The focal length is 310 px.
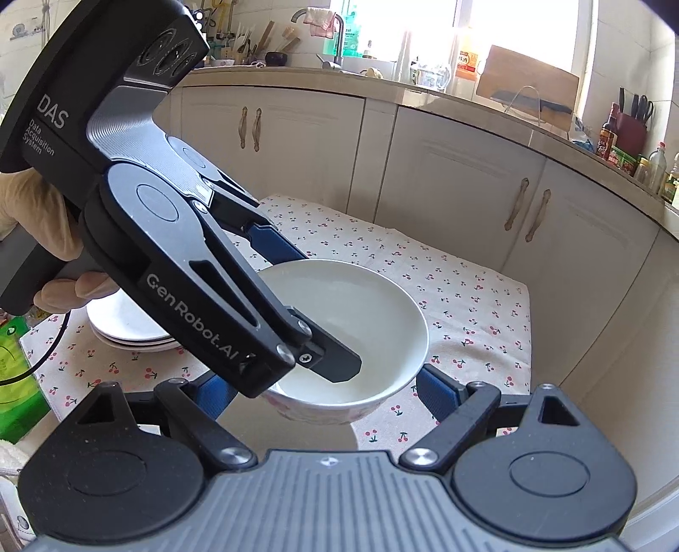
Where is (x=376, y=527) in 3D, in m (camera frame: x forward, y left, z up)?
(0.037, -0.007, -0.035)

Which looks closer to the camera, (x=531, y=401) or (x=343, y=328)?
(x=531, y=401)

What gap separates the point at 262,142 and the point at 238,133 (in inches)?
4.35

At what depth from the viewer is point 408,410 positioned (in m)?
0.287

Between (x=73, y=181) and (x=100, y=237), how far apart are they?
0.091 ft

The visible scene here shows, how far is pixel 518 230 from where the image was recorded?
0.669 meters

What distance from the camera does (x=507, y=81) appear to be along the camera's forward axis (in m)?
0.776

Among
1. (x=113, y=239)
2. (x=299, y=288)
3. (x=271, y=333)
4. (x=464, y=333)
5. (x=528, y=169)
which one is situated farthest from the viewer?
(x=528, y=169)

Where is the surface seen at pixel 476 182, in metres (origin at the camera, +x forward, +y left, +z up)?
(0.670, -0.357, 0.261)

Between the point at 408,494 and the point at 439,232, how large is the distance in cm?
81.3

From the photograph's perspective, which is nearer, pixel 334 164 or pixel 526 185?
pixel 526 185

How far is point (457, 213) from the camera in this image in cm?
73.6

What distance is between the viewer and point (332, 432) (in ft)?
0.856

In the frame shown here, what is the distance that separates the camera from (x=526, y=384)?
0.319m

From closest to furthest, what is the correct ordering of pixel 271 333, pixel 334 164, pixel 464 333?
pixel 271 333
pixel 464 333
pixel 334 164

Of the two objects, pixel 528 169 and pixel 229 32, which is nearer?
pixel 528 169

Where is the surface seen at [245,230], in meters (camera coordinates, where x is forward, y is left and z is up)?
(0.185, 0.050, 0.037)

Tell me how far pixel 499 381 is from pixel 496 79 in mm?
1035

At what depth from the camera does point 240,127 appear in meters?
0.897

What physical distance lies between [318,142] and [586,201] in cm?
72.5

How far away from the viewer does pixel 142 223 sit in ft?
0.223

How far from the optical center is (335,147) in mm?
803

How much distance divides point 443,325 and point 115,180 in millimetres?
393
